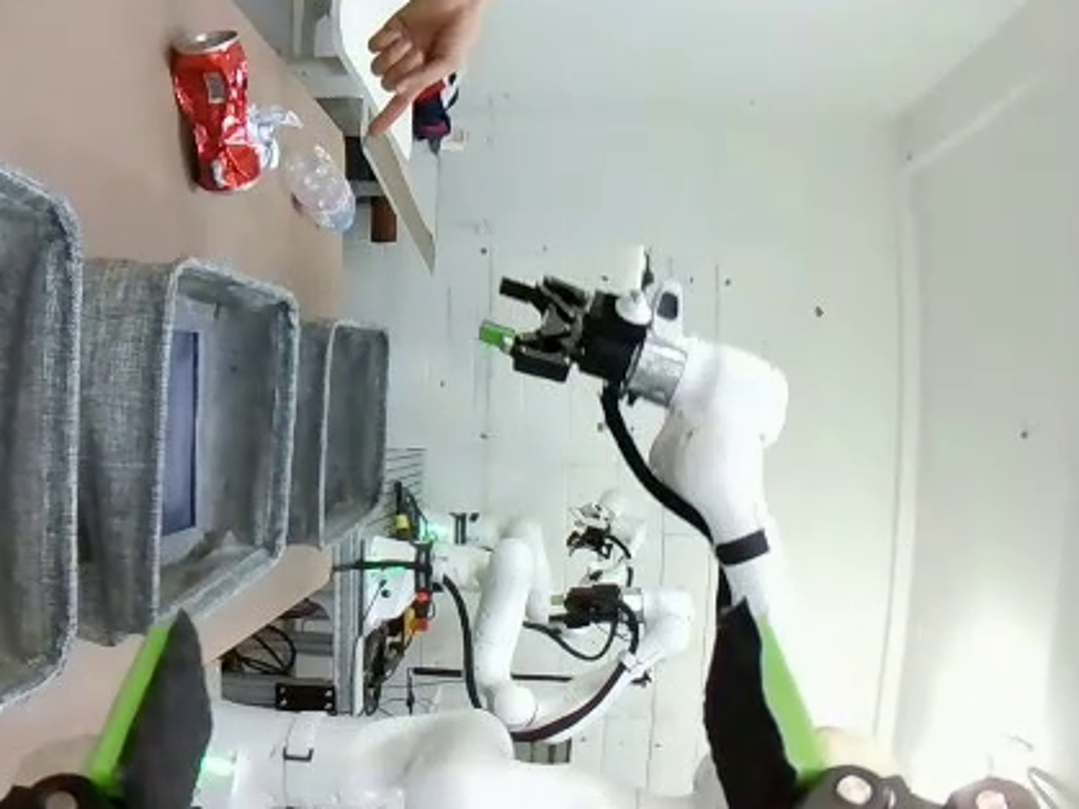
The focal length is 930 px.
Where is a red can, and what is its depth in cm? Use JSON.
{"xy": [209, 63], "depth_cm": 67.1}
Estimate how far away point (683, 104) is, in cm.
336.3
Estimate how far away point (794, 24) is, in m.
2.60
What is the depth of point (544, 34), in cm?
293.7
